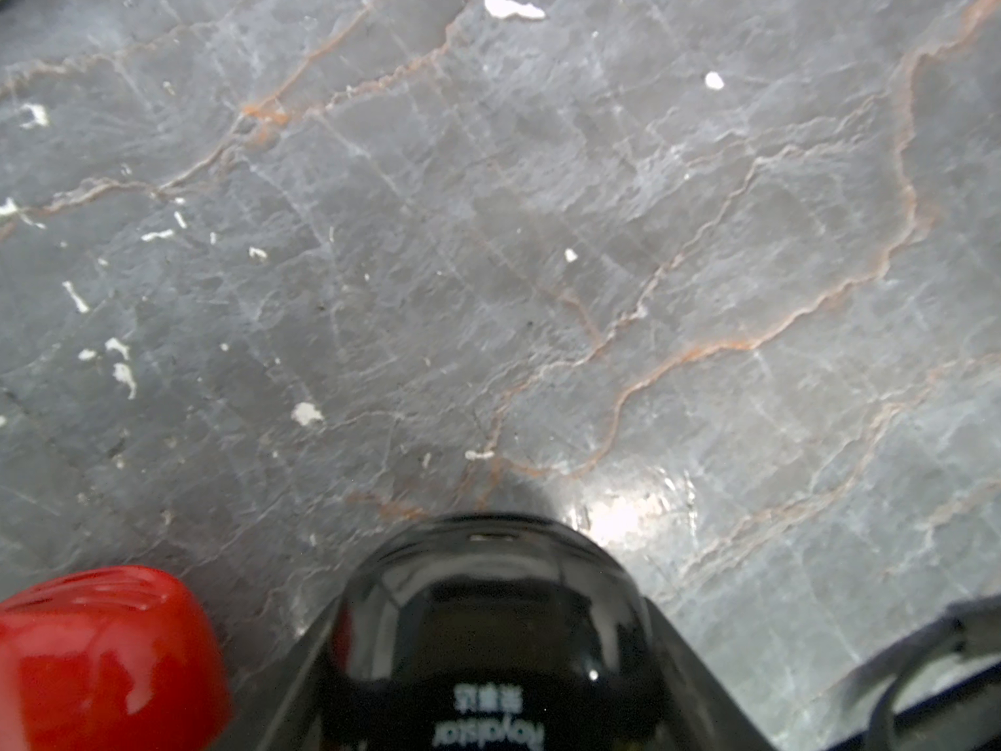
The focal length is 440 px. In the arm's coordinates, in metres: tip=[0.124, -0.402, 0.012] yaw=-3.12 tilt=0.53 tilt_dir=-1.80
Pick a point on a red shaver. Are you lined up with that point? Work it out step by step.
Red shaver: at (37, 658)
Spot straight below the gripper: (488, 596)
Gap right in the image ≈ -0.073 m
Gap up in the image ≈ 0.007 m (measured in the arm's xy plane; from this camera angle, the point appears below the landing spot)
Image right, in the arm's axes = (cos(yaw), sin(yaw)) = (cos(-3.12), sin(-3.12)) = (-1.000, -0.022)
Image up, in the arm's axes = (-sin(yaw), cos(yaw)) = (0.022, -1.000)
Move = gap right * image right + gap up * image up = -0.073 * (-1.000, -0.022) + 0.007 * (0.022, -1.000) = (0.073, -0.005) m
Target = tip + move = (0.124, -0.402) + (0.073, -0.005) = (0.197, -0.407) m
Length of the move = sqrt(0.073^2 + (-0.005)^2) = 0.073 m
Lined up (within 0.02 m)? 0.073 >= 0.02, so no
